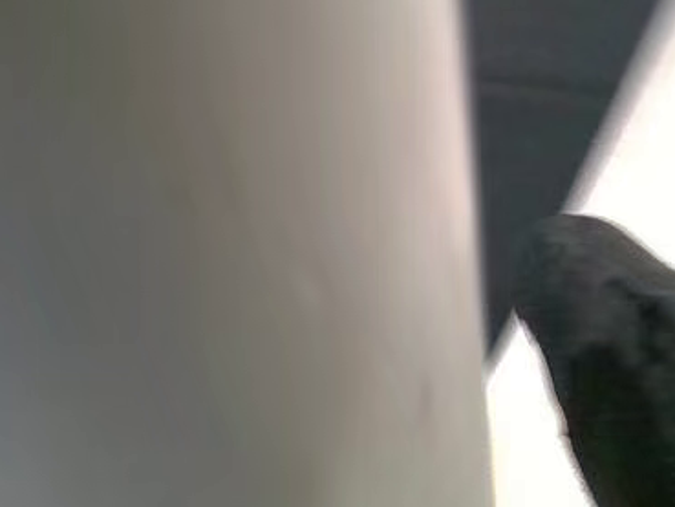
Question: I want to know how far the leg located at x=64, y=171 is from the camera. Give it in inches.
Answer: 1.7 inches

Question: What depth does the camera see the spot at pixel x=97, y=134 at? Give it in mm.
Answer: 44 millimetres

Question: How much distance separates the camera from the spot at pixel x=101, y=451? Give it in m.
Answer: 0.046 metres

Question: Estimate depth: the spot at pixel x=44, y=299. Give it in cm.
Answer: 4.1 centimetres

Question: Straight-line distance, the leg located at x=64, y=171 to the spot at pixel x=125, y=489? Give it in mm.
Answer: 30 millimetres

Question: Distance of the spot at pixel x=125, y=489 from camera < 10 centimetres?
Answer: Yes

